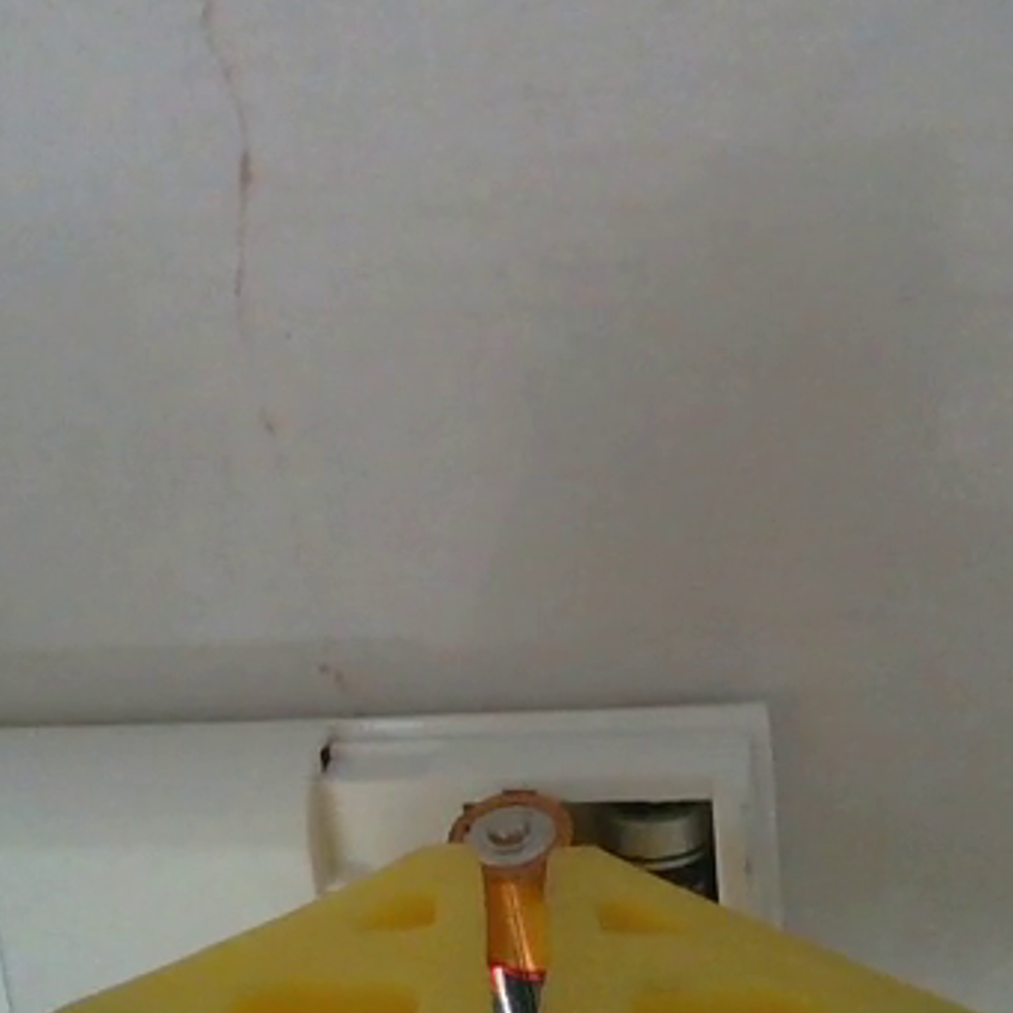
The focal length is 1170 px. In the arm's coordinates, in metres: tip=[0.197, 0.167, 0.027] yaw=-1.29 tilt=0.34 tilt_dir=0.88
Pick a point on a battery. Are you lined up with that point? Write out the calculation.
Battery: pixel (515, 839)
Going straight down, the gripper lands at: (545, 860)
Error right in the image ≈ 0.000 m
Error up in the image ≈ 0.007 m
Image right, in the arm's axes = (cos(yaw), sin(yaw)) = (cos(-1.29), sin(-1.29)) = (0.277, -0.961)
Image up, in the arm's axes = (-sin(yaw), cos(yaw)) = (0.961, 0.277)
Move = error right · image right + error up · image up = 0.000 · (0.277, -0.961) + 0.007 · (0.961, 0.277) = (0.007, 0.002) m
Target = tip + move = (0.197, 0.167) + (0.007, 0.002) = (0.204, 0.169) m
Length of the move = √(0.007² + 0.002²) = 0.007 m
Lined up (within 0.02 m)? 0.007 < 0.02, so yes
